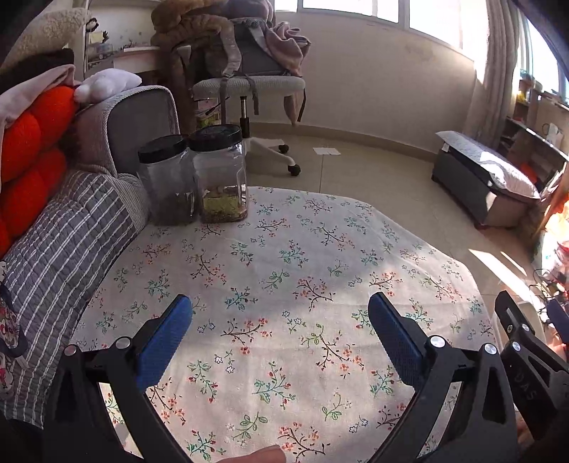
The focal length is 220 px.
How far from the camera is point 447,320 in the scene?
23.1 centimetres

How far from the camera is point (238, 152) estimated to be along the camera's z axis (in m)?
0.335

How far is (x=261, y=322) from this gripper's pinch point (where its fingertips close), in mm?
145

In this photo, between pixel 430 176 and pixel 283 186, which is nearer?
pixel 283 186

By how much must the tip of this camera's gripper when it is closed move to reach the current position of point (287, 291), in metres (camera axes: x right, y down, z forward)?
(0.009, 0.039, 0.160)

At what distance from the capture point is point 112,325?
0.223 metres

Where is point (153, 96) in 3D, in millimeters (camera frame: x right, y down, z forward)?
(-262, -287, 326)

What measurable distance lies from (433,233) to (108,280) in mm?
1078

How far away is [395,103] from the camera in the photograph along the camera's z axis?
1.257 meters

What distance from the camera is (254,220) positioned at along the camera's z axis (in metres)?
0.398

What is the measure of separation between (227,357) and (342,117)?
1707mm

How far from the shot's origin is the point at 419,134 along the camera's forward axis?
1.357 meters

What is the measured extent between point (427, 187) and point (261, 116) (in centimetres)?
133.8

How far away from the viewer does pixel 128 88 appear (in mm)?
307

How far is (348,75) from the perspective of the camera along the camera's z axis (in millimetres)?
1217

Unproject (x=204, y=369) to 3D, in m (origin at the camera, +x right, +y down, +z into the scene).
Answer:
(-0.086, 0.150, 0.204)

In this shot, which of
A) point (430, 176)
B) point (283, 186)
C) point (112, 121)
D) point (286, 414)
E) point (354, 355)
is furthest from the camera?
point (430, 176)

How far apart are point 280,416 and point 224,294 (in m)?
0.173

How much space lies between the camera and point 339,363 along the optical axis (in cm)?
21.4

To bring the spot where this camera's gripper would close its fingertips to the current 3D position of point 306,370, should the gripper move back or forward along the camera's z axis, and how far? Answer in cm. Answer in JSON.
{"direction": "forward", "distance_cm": 7.9}

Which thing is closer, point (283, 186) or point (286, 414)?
point (286, 414)

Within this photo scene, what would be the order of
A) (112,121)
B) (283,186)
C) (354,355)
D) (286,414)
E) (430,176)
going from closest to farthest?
(286,414)
(354,355)
(112,121)
(283,186)
(430,176)

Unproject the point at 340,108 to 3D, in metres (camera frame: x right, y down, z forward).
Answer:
(0.449, -0.963, 1.414)

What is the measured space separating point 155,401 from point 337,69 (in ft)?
5.952

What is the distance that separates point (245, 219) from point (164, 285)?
0.187m

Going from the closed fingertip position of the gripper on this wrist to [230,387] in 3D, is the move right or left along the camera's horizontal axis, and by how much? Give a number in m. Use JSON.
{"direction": "left", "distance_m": 0.053}

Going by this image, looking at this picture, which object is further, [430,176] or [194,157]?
[430,176]
